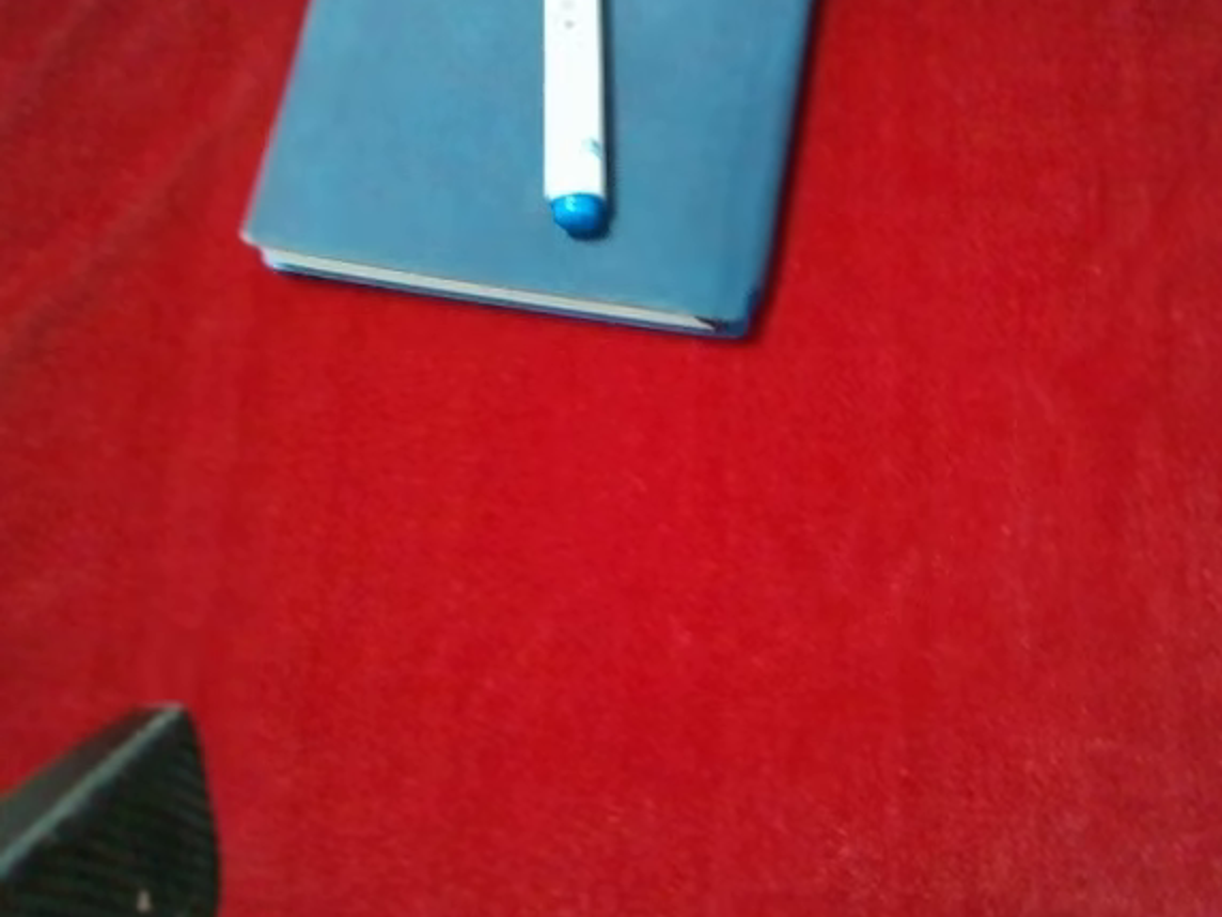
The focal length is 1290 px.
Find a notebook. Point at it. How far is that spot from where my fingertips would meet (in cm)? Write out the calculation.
Where the fingertips would meet: at (731, 784), depth ≈ 12.4 cm
Notebook: at (409, 116), depth ≈ 39.0 cm
Forward = object depth − fingertip depth = 39.0 − 12.4 = 26.6 cm
Right of the fingertips ≈ -8.9 cm
Down from the fingertips ≈ -13.5 cm
Distance = √(forward² + right² + down²) = √(26.6² + (-8.9)² + (-13.5)²) = 31.1 cm
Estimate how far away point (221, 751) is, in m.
0.355
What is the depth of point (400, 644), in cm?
36.4
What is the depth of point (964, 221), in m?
0.403
